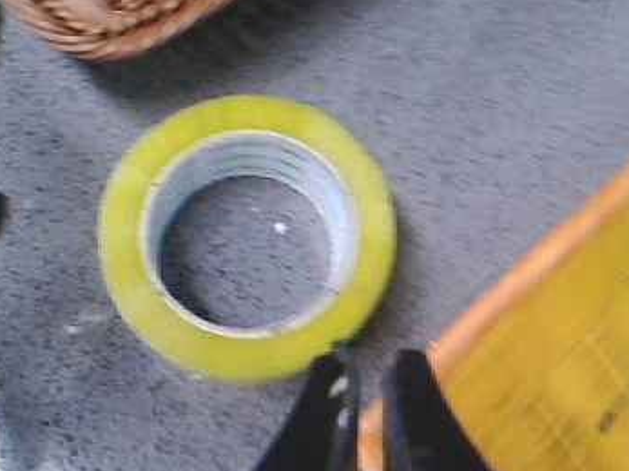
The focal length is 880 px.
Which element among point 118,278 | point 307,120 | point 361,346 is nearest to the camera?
point 118,278

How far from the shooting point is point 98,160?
1.275ft

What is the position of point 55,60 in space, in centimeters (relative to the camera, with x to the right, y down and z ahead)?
(-11.4, -7.8, 39.6)

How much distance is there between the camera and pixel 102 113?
1.291ft

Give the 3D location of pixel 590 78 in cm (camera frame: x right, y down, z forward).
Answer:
(13.2, -7.5, 41.8)

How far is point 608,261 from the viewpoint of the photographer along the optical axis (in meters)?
0.350

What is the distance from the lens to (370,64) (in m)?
0.411

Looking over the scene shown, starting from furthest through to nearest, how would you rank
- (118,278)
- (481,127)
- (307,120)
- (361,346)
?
1. (481,127)
2. (361,346)
3. (307,120)
4. (118,278)

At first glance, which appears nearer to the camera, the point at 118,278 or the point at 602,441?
the point at 118,278

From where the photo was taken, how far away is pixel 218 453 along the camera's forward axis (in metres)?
0.361

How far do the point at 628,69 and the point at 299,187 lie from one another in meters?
0.172

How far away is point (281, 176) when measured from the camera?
0.388 meters

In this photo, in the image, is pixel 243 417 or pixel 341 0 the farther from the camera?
pixel 341 0

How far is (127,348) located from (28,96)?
0.119 m

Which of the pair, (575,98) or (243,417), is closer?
(243,417)

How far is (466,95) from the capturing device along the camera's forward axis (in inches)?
16.16

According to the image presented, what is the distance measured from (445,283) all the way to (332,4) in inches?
5.63

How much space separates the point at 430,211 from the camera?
39.4 cm

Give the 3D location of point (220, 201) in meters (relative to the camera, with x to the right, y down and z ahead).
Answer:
(-0.041, -0.015, 0.390)

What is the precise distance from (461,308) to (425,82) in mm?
108

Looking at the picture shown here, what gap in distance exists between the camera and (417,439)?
0.090 metres

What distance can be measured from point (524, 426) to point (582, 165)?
12.4 cm

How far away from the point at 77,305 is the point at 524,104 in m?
0.219
